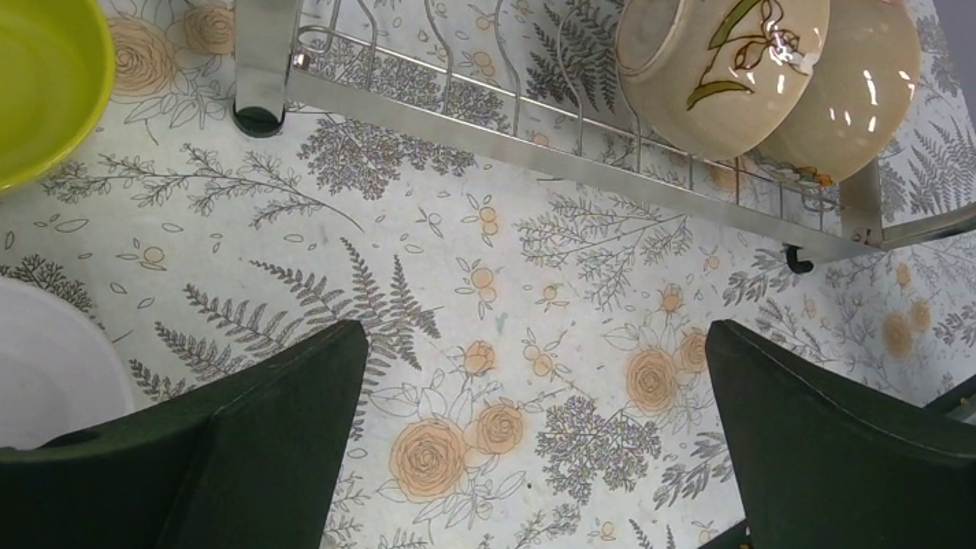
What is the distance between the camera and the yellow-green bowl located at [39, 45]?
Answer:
0.243 meters or so.
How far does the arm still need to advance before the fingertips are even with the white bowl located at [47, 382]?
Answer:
0.024 meters more.
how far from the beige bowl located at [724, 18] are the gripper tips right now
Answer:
The gap is 0.190 meters.
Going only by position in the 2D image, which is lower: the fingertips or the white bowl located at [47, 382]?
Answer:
In the 2D image, the white bowl located at [47, 382] appears lower than the fingertips.
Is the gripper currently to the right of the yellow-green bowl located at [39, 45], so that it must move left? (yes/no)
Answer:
yes
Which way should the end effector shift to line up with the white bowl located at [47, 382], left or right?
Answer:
Left, judging by the image.
